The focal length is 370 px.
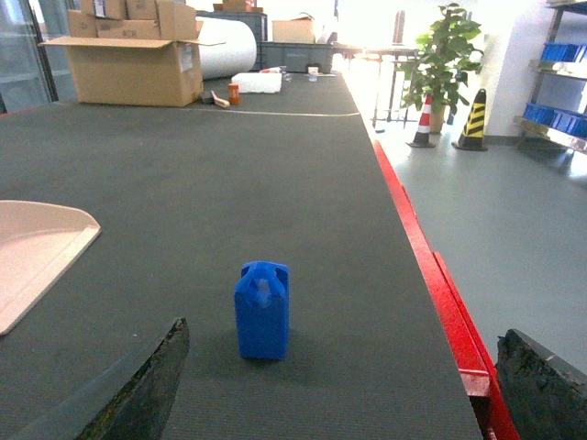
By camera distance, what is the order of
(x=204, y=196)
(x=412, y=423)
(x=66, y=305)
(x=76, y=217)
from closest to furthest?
(x=412, y=423) < (x=66, y=305) < (x=76, y=217) < (x=204, y=196)

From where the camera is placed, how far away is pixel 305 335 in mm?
378

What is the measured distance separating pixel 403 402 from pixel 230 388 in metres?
0.15

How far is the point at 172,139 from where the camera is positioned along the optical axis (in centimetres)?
104.0

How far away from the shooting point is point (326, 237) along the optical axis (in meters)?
0.57

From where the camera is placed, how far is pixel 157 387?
8.1 cm

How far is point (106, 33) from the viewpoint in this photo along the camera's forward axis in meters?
1.38

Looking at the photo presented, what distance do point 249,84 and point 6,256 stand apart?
1.56m

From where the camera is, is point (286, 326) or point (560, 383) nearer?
point (560, 383)

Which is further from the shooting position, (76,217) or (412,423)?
(76,217)

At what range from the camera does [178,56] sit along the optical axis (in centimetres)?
138.1

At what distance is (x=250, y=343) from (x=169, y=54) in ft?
4.44

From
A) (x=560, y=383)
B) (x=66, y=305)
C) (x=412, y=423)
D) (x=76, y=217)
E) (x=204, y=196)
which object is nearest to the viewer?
(x=560, y=383)

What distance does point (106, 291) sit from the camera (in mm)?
434

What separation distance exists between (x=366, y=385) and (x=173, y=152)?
79.7cm

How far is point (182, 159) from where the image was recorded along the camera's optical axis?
891 millimetres

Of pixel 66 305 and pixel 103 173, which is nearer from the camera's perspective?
pixel 66 305

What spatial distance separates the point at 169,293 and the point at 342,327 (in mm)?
207

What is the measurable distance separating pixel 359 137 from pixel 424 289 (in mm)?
747

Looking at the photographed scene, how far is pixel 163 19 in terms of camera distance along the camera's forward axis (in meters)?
1.34

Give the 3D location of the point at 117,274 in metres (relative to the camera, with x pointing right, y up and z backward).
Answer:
(-0.235, -0.063, -0.465)

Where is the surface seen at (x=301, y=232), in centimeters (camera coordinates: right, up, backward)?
(0.0, -1.0, -58.1)

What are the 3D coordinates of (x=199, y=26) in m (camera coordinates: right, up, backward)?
(-0.449, 0.880, -1.602)
